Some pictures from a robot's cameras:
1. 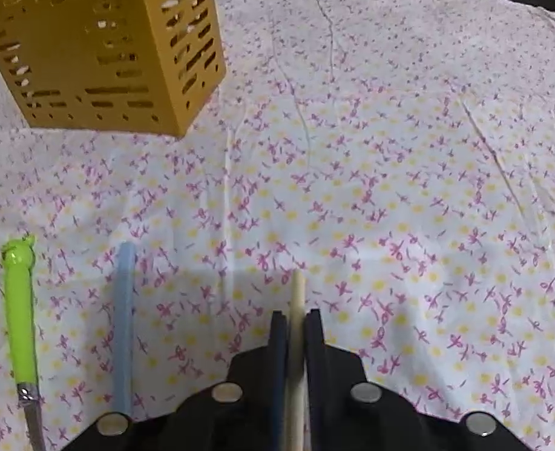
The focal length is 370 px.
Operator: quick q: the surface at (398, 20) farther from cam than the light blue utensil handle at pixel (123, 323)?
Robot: Yes
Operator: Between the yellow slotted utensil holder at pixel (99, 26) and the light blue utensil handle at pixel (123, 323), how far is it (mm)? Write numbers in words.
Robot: One hundred forty-eight millimetres
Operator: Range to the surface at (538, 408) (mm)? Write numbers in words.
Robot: One hundred four millimetres
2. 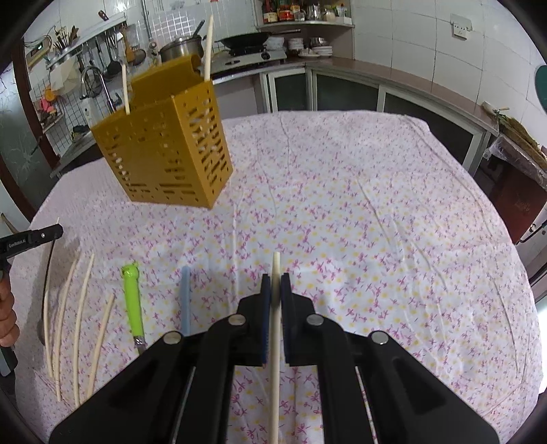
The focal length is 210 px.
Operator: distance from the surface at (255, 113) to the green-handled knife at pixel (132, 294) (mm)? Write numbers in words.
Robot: One thousand two hundred thirty-two millimetres
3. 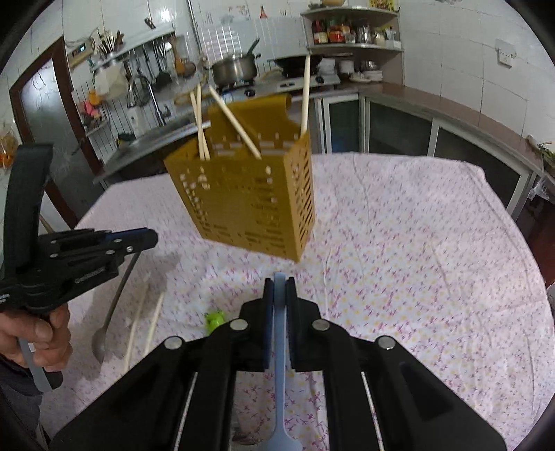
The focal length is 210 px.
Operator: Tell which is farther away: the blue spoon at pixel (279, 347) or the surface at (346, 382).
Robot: The blue spoon at pixel (279, 347)
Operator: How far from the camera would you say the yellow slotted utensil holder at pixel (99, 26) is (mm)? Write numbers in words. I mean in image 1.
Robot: One hundred fifty-nine millimetres
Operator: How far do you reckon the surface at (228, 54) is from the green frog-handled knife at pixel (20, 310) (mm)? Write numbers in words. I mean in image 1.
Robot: Two hundred twenty-six millimetres
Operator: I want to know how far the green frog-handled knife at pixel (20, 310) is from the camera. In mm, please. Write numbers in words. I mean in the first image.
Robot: One hundred forty-two millimetres
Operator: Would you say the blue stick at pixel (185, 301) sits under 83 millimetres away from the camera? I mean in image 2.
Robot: No
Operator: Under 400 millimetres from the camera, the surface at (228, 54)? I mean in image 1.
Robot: Yes
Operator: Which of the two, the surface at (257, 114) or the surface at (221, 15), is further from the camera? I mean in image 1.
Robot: The surface at (221, 15)
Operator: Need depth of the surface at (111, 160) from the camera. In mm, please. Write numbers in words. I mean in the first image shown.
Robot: Two hundred five millimetres
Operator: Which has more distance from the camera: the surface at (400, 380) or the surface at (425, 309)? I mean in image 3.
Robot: The surface at (425, 309)
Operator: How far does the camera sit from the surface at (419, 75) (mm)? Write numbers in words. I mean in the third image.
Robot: Nine hundred ninety-three millimetres
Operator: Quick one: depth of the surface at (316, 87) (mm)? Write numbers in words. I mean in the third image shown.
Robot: One thousand twenty-one millimetres
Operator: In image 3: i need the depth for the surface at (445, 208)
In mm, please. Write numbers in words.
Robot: Two hundred fifty-nine millimetres
